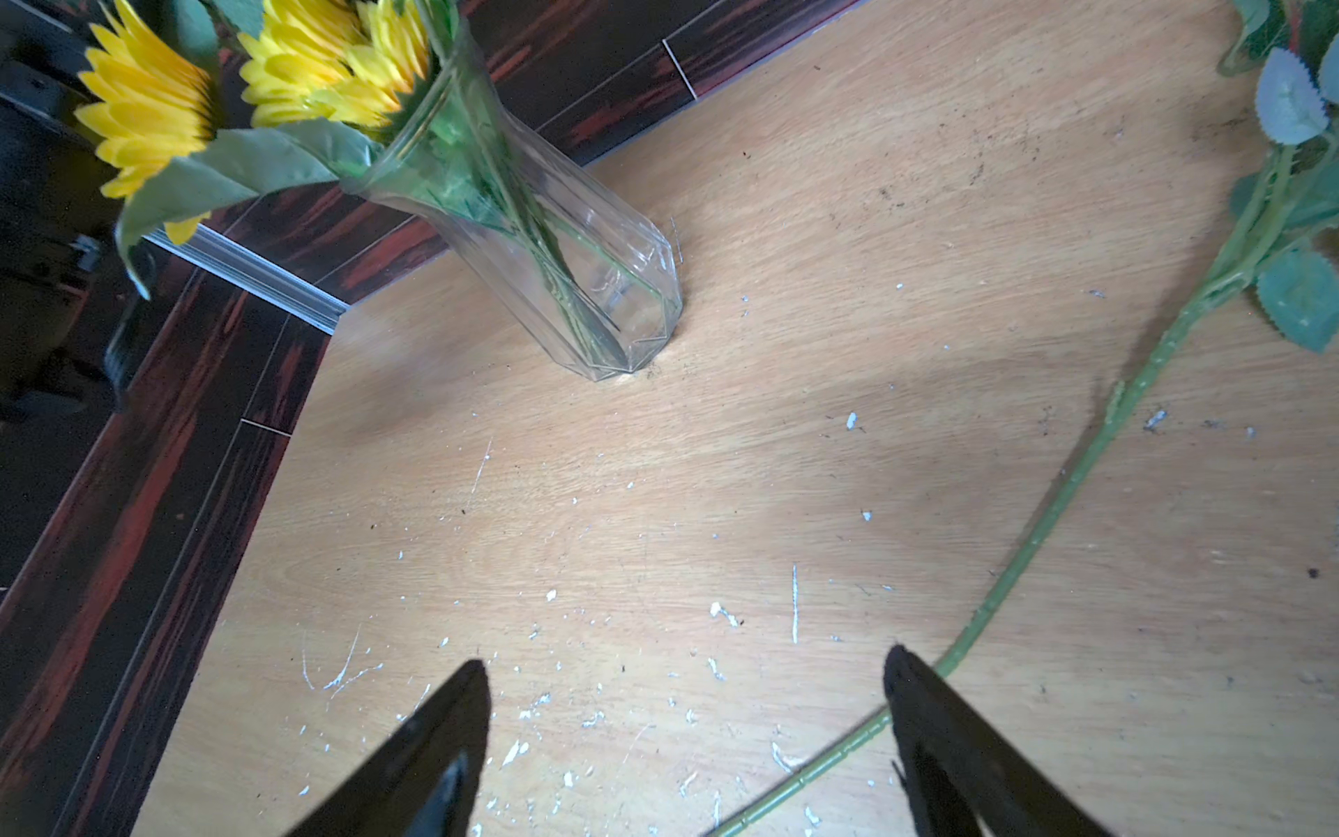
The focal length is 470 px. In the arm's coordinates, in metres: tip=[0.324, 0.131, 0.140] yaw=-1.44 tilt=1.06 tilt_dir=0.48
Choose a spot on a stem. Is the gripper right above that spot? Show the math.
Stem: pixel (1224, 283)
Going straight down, the gripper lands at: (847, 688)
Error right in the image ≈ 0.160 m
Error up in the image ≈ 0.123 m
Image right, in the arm's axes = (cos(yaw), sin(yaw)) = (cos(-1.44), sin(-1.44)) = (0.130, -0.991)
Image up, in the arm's axes = (-sin(yaw), cos(yaw)) = (0.991, 0.130)
Move = error right * image right + error up * image up = 0.160 * (0.130, -0.991) + 0.123 * (0.991, 0.130) = (0.143, -0.143) m
New position = tip + move = (0.324, 0.131) + (0.143, -0.143) = (0.467, -0.012) m
Distance to move = sqrt(0.143^2 + (-0.143)^2) = 0.202 m
Lined up (within 0.02 m)? 0.202 >= 0.02, so no
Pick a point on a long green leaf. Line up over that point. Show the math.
Long green leaf: pixel (258, 161)
Going straight down, the gripper lands at: (847, 688)
Error right in the image ≈ -0.149 m
Error up in the image ≈ 0.169 m
Image right, in the arm's axes = (cos(yaw), sin(yaw)) = (cos(-1.44), sin(-1.44)) = (0.130, -0.991)
Image up, in the arm's axes = (-sin(yaw), cos(yaw)) = (0.991, 0.130)
Move = error right * image right + error up * image up = -0.149 * (0.130, -0.991) + 0.169 * (0.991, 0.130) = (0.148, 0.170) m
New position = tip + move = (0.324, 0.131) + (0.148, 0.170) = (0.472, 0.301) m
Distance to move = sqrt(0.148^2 + 0.170^2) = 0.225 m
Already lined up (within 0.02 m)? 0.225 >= 0.02, so no
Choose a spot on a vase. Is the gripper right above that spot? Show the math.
Vase: pixel (565, 251)
Going straight down, the gripper lands at: (847, 688)
Error right in the image ≈ -0.105 m
Error up in the image ≈ 0.207 m
Image right, in the arm's axes = (cos(yaw), sin(yaw)) = (cos(-1.44), sin(-1.44)) = (0.130, -0.991)
Image up, in the arm's axes = (-sin(yaw), cos(yaw)) = (0.991, 0.130)
Move = error right * image right + error up * image up = -0.105 * (0.130, -0.991) + 0.207 * (0.991, 0.130) = (0.191, 0.131) m
New position = tip + move = (0.324, 0.131) + (0.191, 0.131) = (0.515, 0.262) m
Distance to move = sqrt(0.191^2 + 0.131^2) = 0.232 m
Lined up (within 0.02 m)? 0.232 >= 0.02, so no
